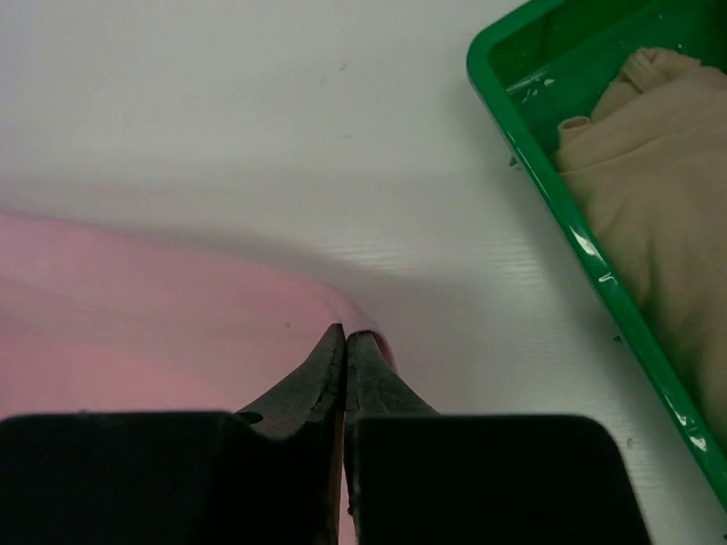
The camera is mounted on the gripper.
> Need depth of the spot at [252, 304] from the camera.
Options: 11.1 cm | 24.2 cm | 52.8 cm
24.2 cm
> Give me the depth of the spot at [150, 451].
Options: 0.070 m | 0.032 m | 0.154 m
0.032 m
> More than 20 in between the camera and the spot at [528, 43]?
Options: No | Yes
No
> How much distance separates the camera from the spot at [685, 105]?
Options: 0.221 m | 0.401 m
0.221 m
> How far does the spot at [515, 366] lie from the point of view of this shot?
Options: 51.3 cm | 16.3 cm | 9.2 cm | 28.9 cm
28.9 cm
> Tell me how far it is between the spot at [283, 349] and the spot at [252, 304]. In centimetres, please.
3.0 cm
